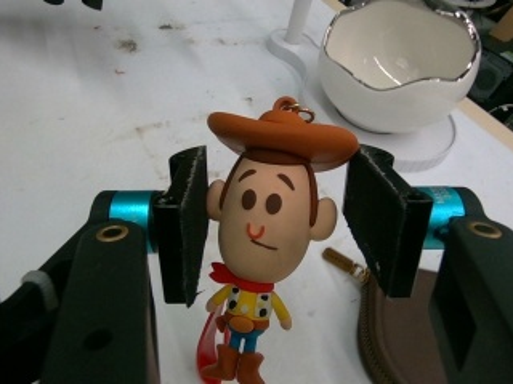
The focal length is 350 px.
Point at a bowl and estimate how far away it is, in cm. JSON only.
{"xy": [395, 64], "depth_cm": 35.9}
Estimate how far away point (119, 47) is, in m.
0.387
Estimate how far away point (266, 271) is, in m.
0.095
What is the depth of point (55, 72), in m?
0.340
